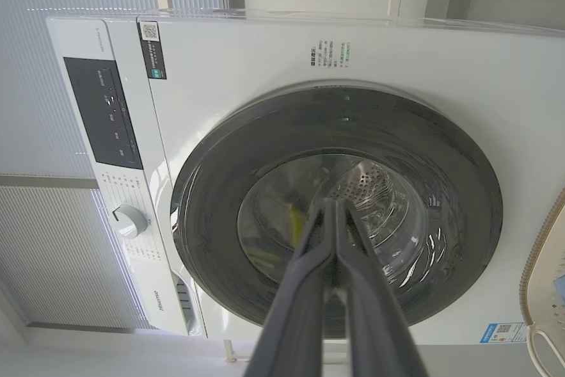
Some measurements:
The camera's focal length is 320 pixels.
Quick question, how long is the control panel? 14.6 cm.
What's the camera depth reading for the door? 40.2 cm.
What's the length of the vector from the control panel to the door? 17.1 cm.
